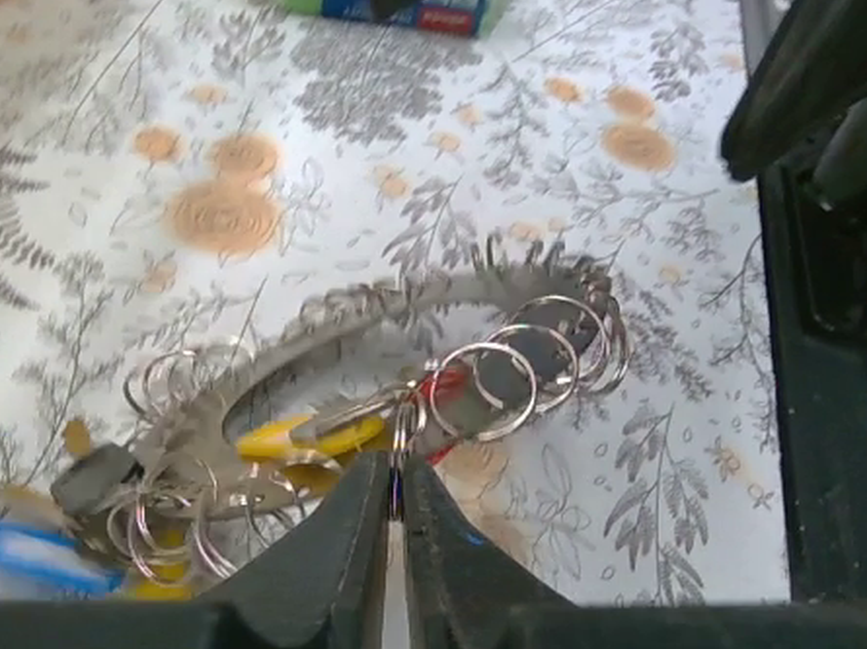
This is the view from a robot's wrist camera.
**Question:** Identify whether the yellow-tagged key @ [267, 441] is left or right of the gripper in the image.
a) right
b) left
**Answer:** b

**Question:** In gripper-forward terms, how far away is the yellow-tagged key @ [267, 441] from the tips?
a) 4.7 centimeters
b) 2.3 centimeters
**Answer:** a

